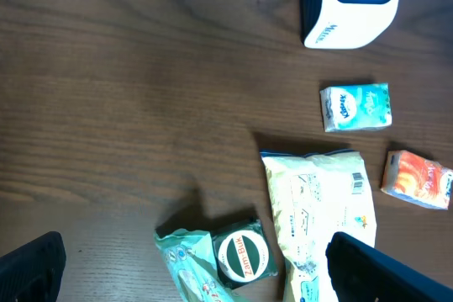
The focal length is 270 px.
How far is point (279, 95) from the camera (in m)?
0.339
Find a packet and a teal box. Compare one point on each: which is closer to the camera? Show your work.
Packet: at (319, 188), depth: about 27.6 cm
Teal box: at (356, 109), depth: about 31.7 cm
Depths: 27.6 < 31.7
Closer: packet
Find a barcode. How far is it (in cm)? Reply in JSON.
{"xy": [356, 176], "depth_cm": 29.4}
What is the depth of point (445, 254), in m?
0.344
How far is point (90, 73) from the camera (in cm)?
31.8
